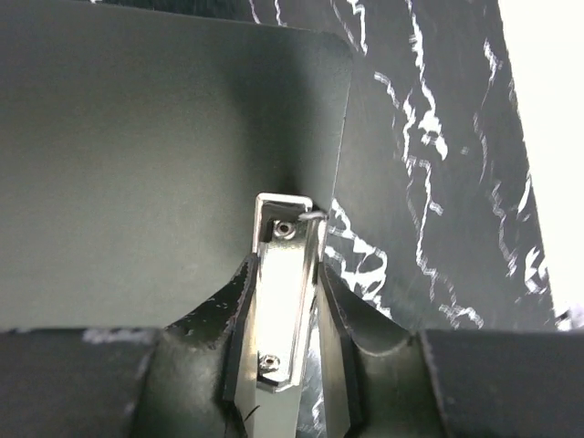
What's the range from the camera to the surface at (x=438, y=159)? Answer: 189 millimetres.
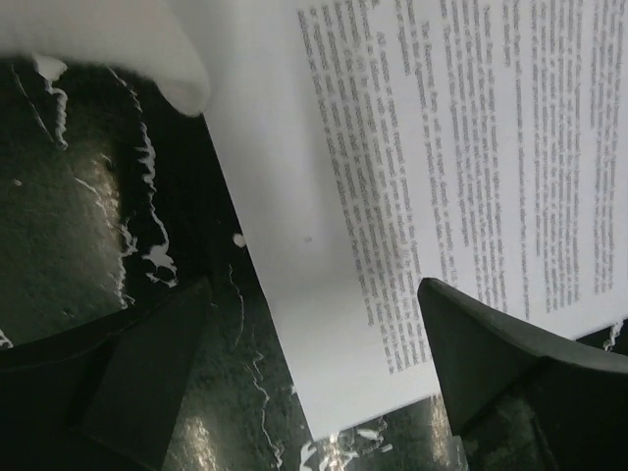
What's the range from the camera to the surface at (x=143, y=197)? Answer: 136 millimetres.
